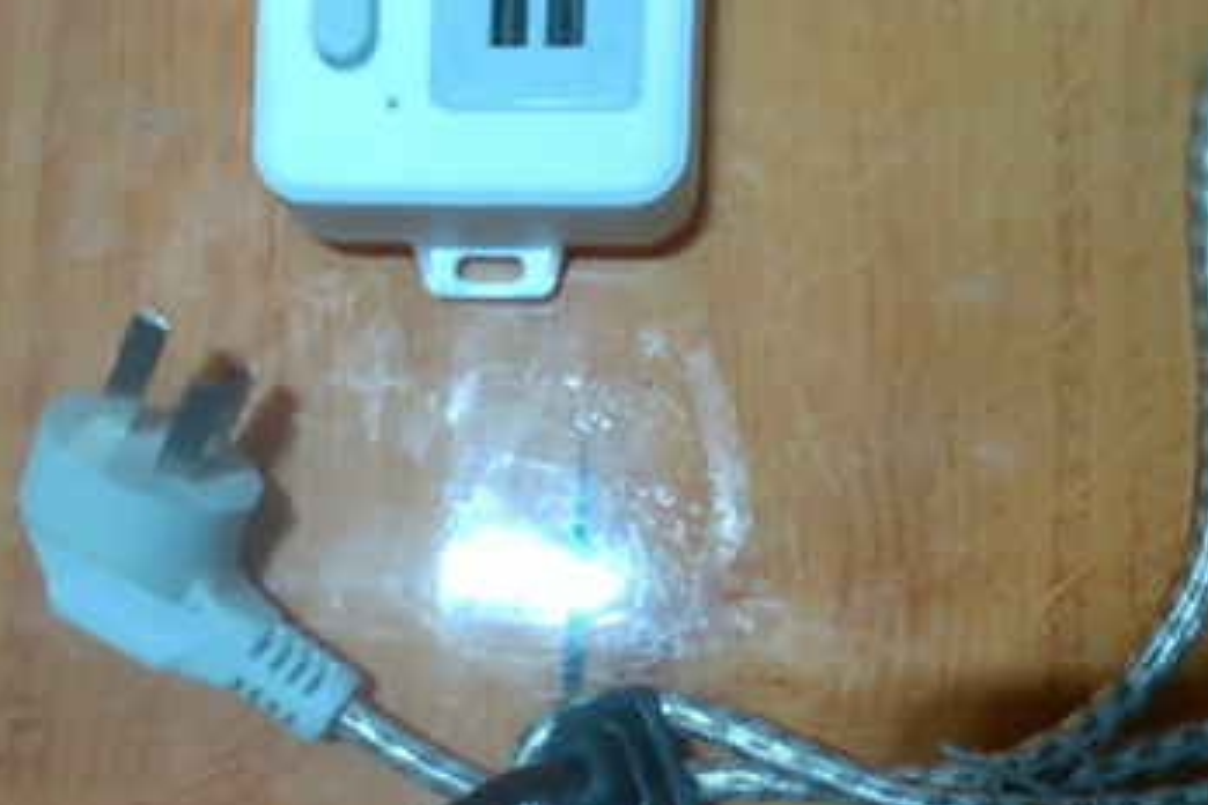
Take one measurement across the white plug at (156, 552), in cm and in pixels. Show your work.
Actual span ≈ 3.5 cm
Edge pixels: (48, 594), (249, 517)
Span in pixels = √((249 − 48)² + (594 − 517)²) = 215 px
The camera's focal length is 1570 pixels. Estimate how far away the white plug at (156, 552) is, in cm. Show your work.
Depth = focal length × actual span / span in pixels = 1570 × 3.5 / 215 = 25.6 cm
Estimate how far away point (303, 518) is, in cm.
28.1
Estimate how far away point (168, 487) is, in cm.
25.3
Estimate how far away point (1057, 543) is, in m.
0.268
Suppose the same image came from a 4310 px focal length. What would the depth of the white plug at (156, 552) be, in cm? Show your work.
Depth = focal length × actual span / span in pixels = 4310 × 3.5 / 215 = 70.2 cm
